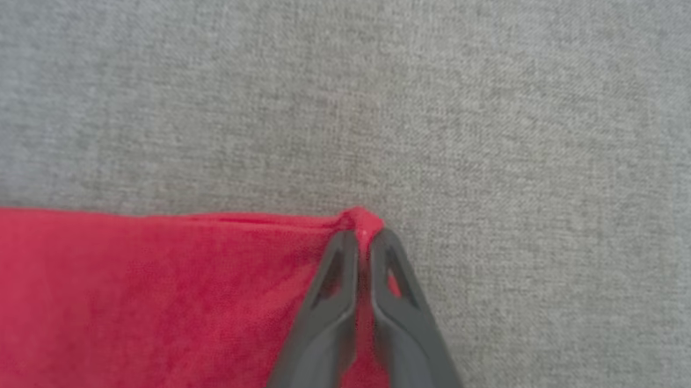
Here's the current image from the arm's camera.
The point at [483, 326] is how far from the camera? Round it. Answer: 10cm
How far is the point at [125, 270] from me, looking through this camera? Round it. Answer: 9cm
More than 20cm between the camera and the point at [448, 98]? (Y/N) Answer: N
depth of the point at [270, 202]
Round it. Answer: 10cm
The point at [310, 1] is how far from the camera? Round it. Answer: 11cm
